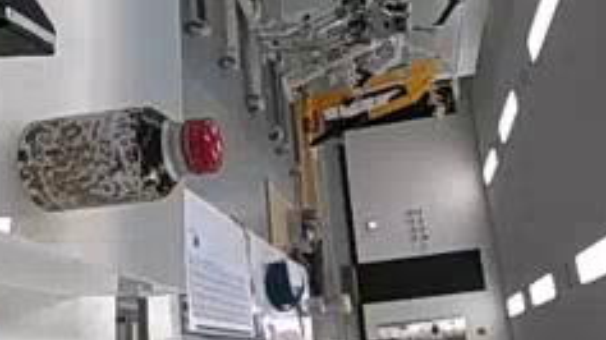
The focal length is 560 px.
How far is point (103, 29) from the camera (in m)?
0.494
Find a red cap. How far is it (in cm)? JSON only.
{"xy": [203, 139], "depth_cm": 36.0}
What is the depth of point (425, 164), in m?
8.090
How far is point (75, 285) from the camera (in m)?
0.380
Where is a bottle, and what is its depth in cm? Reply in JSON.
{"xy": [116, 157], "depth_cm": 35.1}
